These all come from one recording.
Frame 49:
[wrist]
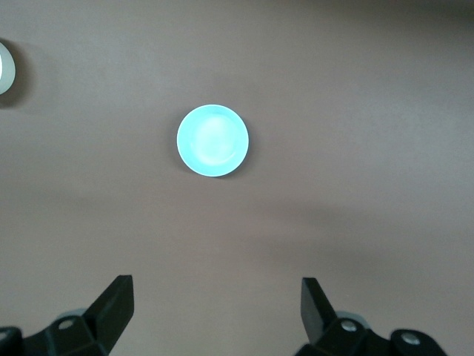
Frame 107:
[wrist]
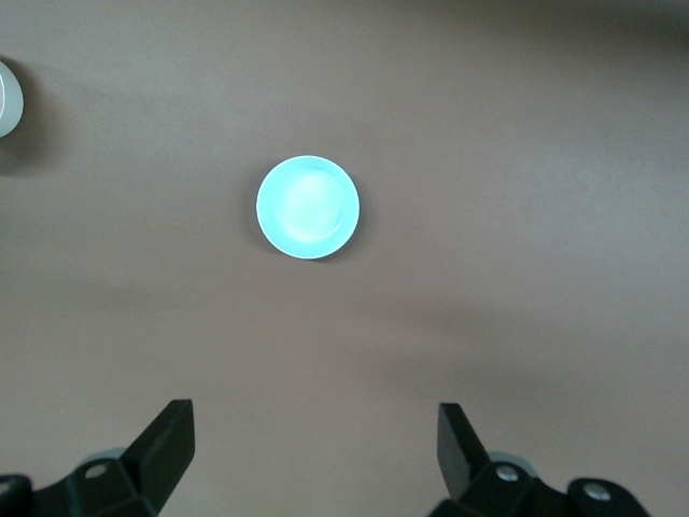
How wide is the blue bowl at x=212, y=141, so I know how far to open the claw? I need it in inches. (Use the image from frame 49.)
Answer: about 5.0 in
